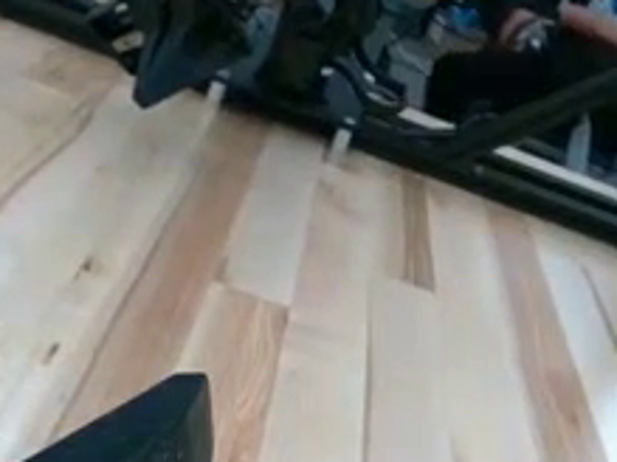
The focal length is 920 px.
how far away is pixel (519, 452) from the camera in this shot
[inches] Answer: The depth is 19.3in.
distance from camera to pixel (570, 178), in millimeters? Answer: Maybe 881mm.
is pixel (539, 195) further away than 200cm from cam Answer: no
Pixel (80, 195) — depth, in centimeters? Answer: 58.7cm from the camera.
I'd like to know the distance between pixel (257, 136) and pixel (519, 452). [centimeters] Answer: About 40.7cm apart.
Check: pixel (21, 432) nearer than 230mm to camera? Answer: no
